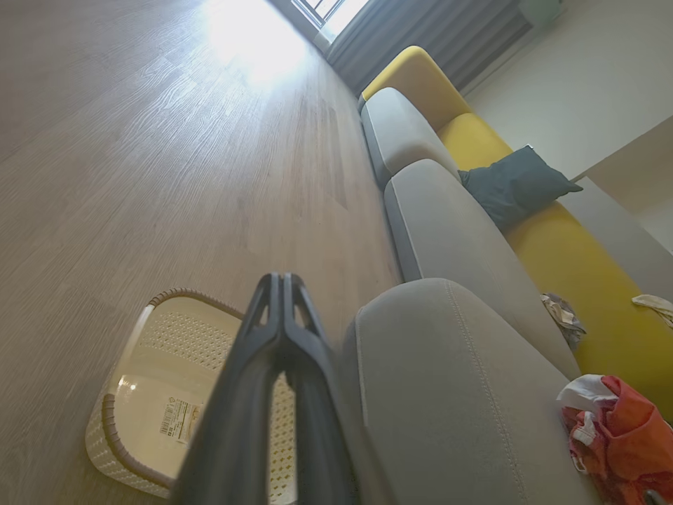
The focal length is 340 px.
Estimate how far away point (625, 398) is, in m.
0.482
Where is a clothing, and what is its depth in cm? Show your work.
Position in the image: (627, 442)
Opposite edges: (581, 473), (660, 414)
Size in pixels = √((660 − 581)² + (473 − 414)²) = 99 px
Actual size ≈ 14.2 cm
Distance from the camera = focal length × actual size / size in pixels = 340 × 14.2 / 99 = 48.8 cm
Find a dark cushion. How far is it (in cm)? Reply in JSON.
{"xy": [514, 186], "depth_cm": 164.4}
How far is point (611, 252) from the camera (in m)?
1.488
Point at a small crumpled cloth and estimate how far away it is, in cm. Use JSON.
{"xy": [561, 315], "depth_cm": 114.1}
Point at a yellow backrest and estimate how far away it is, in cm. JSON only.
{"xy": [580, 280], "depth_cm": 130.8}
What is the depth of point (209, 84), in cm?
121.7
